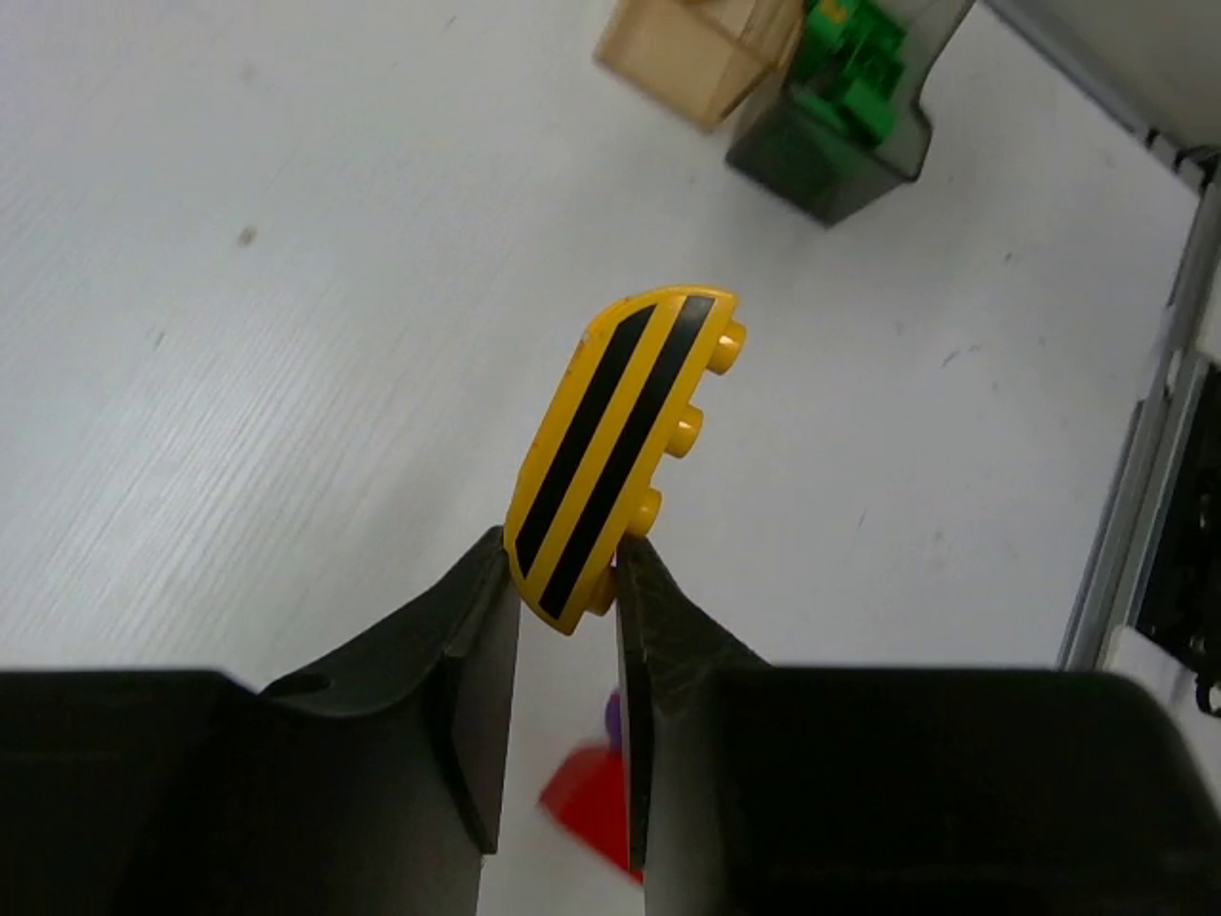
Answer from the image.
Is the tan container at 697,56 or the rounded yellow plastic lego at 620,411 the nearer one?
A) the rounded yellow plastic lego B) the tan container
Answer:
A
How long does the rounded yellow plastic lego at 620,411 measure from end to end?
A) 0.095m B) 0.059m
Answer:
B
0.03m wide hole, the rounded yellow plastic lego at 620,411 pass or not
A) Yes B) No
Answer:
A
